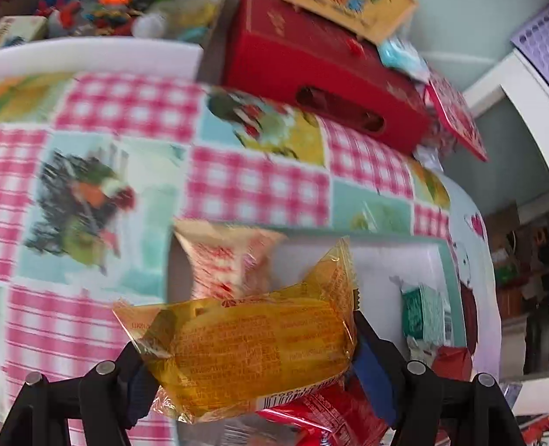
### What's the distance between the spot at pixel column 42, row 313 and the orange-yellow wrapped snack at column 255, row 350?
0.149 m

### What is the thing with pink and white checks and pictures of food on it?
A tablecloth

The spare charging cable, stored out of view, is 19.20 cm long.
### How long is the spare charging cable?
19.20 cm

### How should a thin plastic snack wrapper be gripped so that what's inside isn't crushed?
Gently, with light even pressure

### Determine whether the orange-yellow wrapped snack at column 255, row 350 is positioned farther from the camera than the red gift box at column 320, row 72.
no

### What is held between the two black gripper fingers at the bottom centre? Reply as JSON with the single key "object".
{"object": "shiny wrapped snack packet"}

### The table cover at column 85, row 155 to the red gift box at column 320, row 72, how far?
0.281 m

